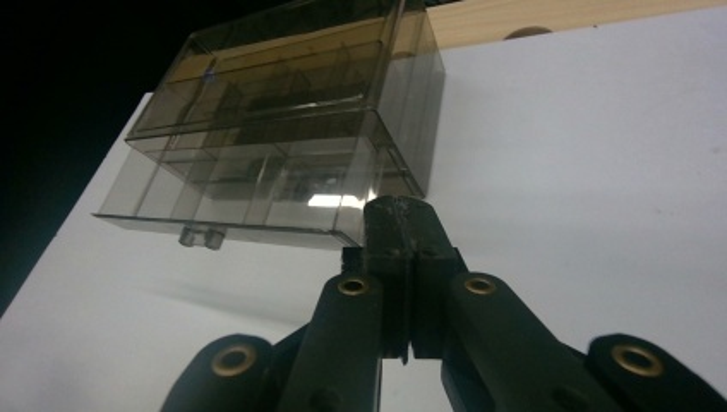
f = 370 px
Estimate the distance between the camera and pixel x=196, y=294.
Its depth is about 13.3 inches.
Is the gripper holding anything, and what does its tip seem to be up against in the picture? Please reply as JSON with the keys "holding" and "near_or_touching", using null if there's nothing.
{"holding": null, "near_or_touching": "corner of the clear plastic box"}
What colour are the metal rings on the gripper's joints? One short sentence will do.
The rings are a brassy gold colour.
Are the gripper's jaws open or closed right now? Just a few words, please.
Closed, jaws together.
Are the camera and the spot @ x=201, y=236 more than 20 inches apart? Answer yes or no.
No
